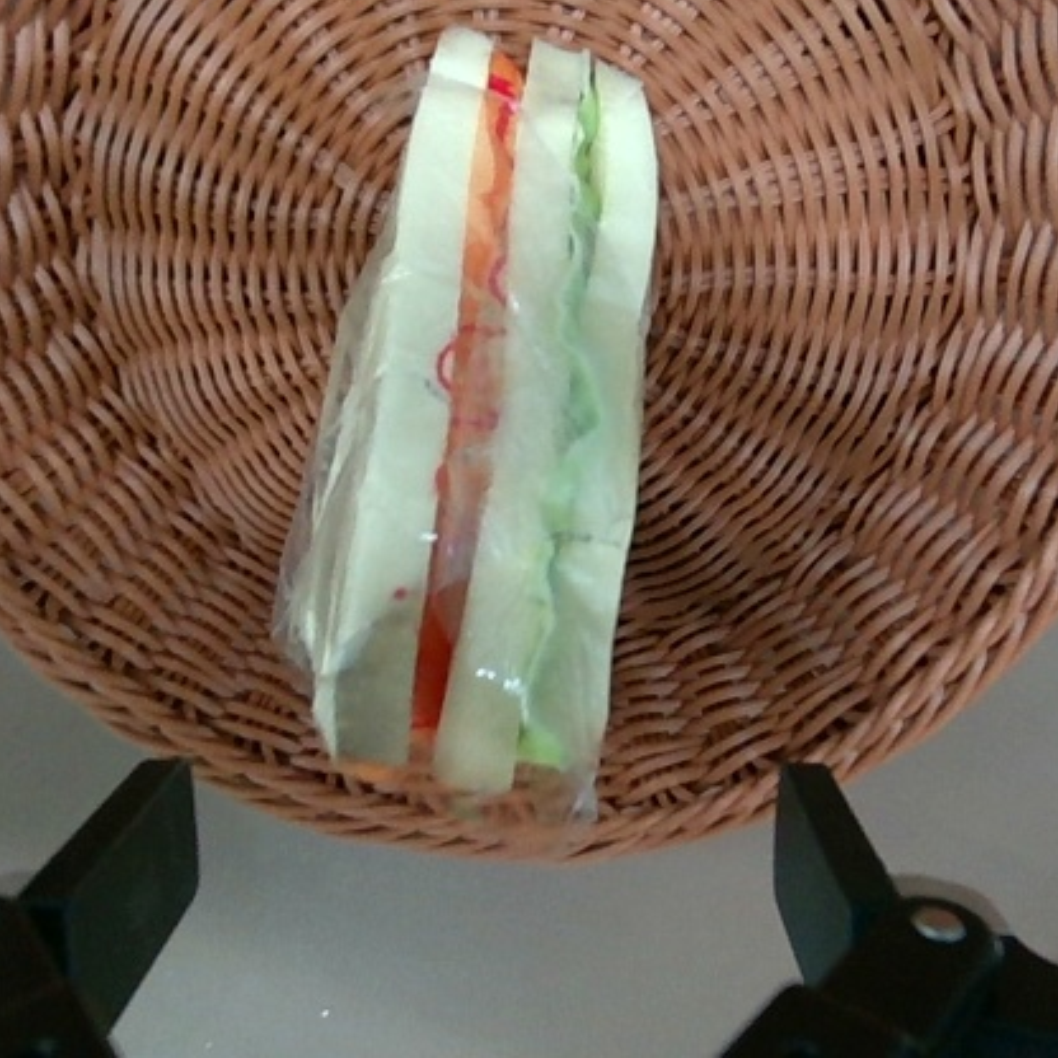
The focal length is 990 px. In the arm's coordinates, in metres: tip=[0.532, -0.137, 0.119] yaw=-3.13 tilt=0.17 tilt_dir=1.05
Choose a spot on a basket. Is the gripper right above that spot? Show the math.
Basket: at (939, 296)
Spot straight below the gripper: (493, 776)
Gap right in the picture ~ 0.094 m
Gap up in the picture ~ 0.065 m
Picture right, in the arm's axes = (cos(yaw), sin(yaw)) = (cos(-3.13), sin(-3.13)) = (-1.000, -0.012)
Picture up, in the arm's axes = (-sin(yaw), cos(yaw)) = (0.012, -1.000)
Move = gap right * picture right + gap up * picture up = 0.094 * (-1.000, -0.012) + 0.065 * (0.012, -1.000) = (-0.093, -0.066) m
New position = tip + move = (0.532, -0.137) + (-0.093, -0.066) = (0.439, -0.203) m
Length of the move = sqrt((-0.093)**2 + (-0.066)**2) = 0.114 m
Lined up (within 0.02 m)? 0.114 >= 0.02, so no
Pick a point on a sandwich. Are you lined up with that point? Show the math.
Sandwich: at (484, 448)
Spot straight below the gripper: (493, 776)
Gap right in the picture ~ -0.002 m
Gap up in the picture ~ 0.052 m
Picture right, in the arm's axes = (cos(yaw), sin(yaw)) = (cos(-3.13), sin(-3.13)) = (-1.000, -0.012)
Picture up, in the arm's axes = (-sin(yaw), cos(yaw)) = (0.012, -1.000)
Move = gap right * picture right + gap up * picture up = -0.002 * (-1.000, -0.012) + 0.052 * (0.012, -1.000) = (0.003, -0.052) m
New position = tip + move = (0.532, -0.137) + (0.003, -0.052) = (0.535, -0.189) m
Length of the move = sqrt(0.003**2 + (-0.052)**2) = 0.052 m
Lined up (within 0.02 m)? 0.052 >= 0.02, so no
